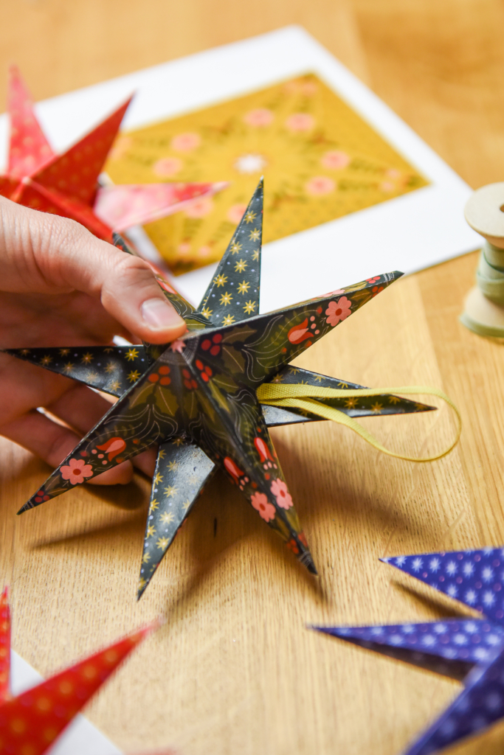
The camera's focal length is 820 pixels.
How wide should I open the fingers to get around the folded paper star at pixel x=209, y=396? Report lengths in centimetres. Around 16.2 centimeters.
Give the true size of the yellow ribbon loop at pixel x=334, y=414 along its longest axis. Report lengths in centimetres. Around 7.7 centimeters.
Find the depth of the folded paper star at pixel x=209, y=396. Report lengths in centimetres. Around 28.7 centimeters.
